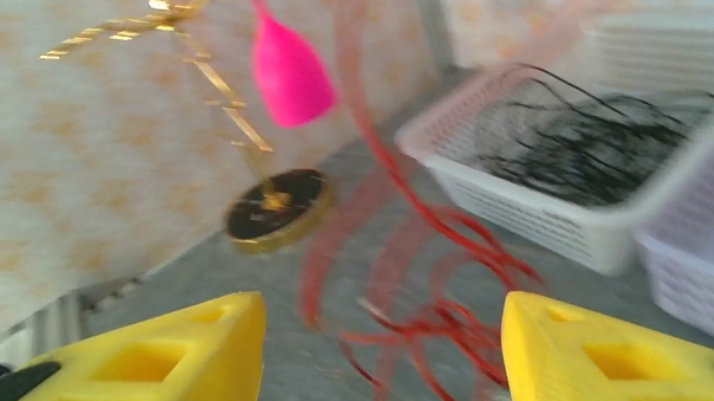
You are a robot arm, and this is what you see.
To line up with the white basket located at column 533, row 204, the gripper must shift right.
Along the tool axis, the white basket located at column 533, row 204 sits beyond the tool tip by 22.3 centimetres.
